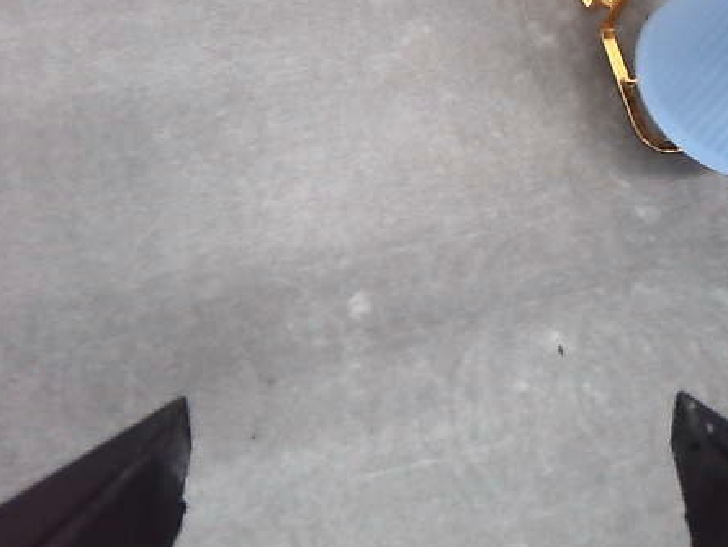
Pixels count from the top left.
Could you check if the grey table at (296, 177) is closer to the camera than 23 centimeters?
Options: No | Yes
No
